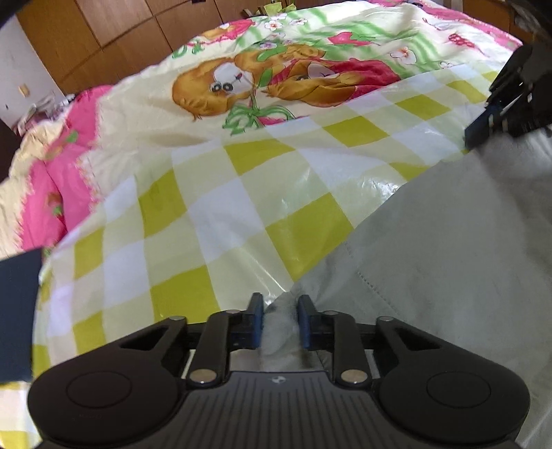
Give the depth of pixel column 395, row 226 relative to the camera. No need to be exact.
16 centimetres.
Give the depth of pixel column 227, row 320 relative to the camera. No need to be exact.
9 centimetres.
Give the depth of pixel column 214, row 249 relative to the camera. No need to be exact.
19 centimetres.
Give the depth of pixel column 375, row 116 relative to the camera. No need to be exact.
26 centimetres.
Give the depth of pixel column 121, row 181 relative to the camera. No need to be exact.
26 centimetres.
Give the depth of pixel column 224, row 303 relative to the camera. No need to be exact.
17 centimetres.
